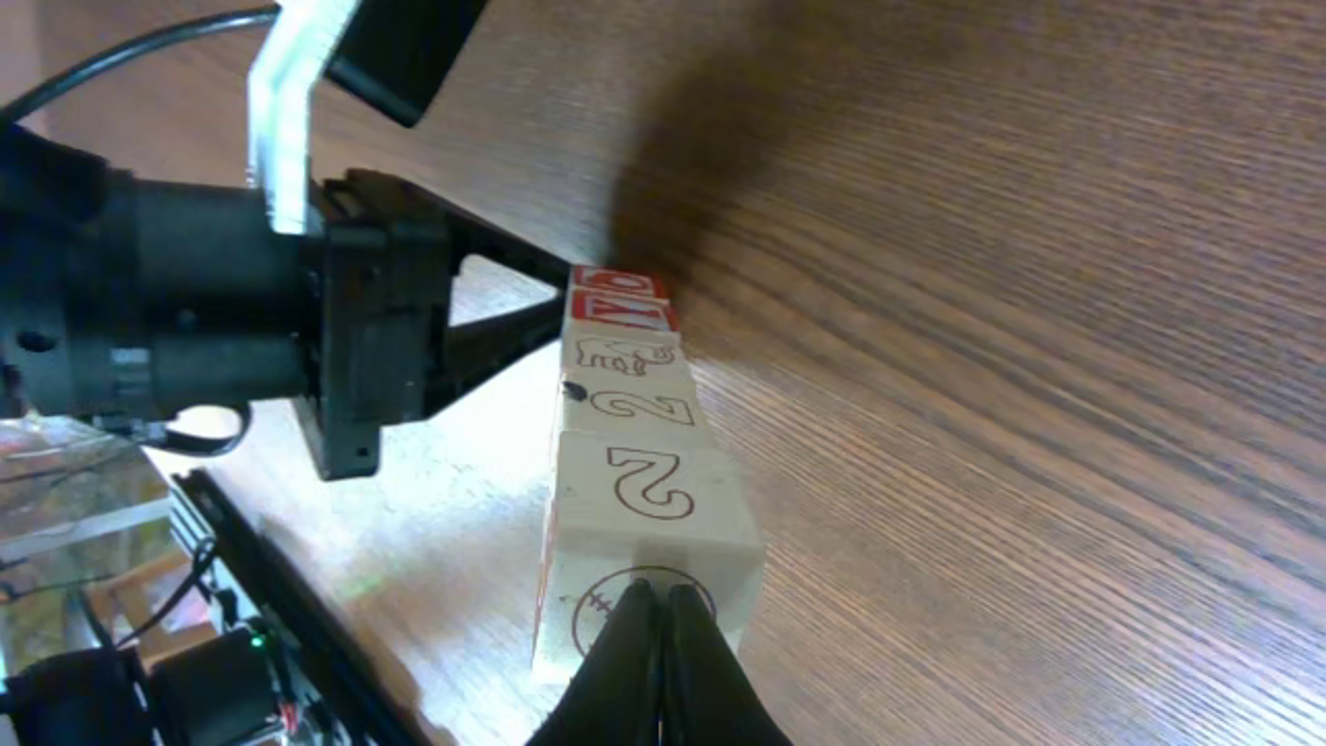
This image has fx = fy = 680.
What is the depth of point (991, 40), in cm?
15.9
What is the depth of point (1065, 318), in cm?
15.9
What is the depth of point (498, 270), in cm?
28.2
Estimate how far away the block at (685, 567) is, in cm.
9.4
